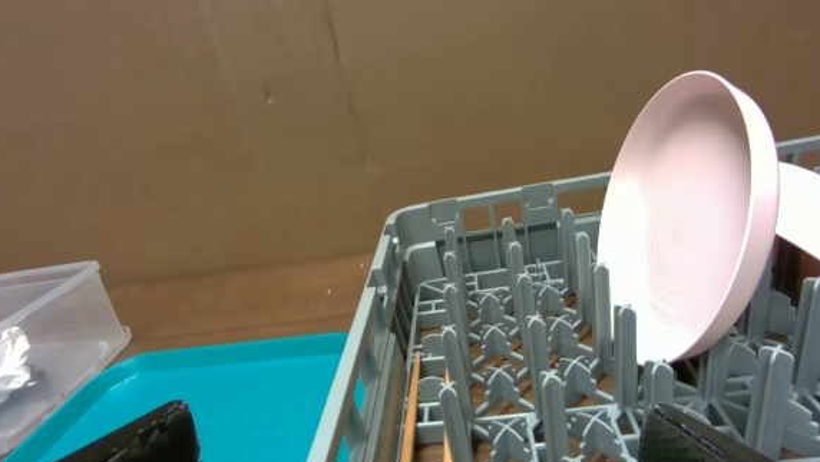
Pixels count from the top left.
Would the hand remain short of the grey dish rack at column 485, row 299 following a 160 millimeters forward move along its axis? Yes.
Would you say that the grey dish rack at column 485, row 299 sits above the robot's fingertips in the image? Yes.
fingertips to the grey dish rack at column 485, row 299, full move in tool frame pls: The TCP reaches the grey dish rack at column 485, row 299 after a tool-frame translation of 54 millimeters right, 116 millimeters down and 257 millimeters forward.
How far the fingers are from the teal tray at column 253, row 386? Distance from the claw tips to the teal tray at column 253, row 386 is estimated at 295 millimeters.
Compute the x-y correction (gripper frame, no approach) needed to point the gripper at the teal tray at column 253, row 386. The in-plane displacement from the gripper axis to the teal tray at column 253, row 386 amounts to 126 millimeters left and 166 millimeters down.
